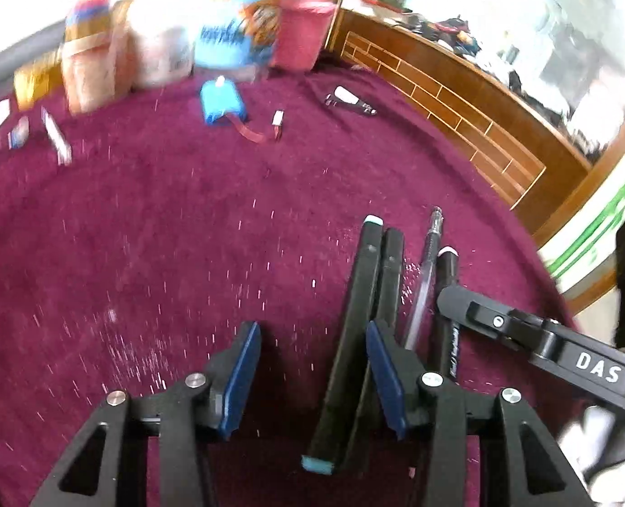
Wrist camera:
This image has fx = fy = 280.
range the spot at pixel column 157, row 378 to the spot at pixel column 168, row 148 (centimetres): 16.9
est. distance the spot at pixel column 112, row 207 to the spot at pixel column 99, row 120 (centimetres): 13.8
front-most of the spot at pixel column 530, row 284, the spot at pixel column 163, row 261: spot at pixel column 163, row 261
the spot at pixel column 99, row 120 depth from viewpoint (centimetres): 19.3
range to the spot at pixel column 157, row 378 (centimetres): 10.3
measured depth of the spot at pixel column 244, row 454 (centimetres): 9.3
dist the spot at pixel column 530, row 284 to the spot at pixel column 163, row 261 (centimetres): 28.9
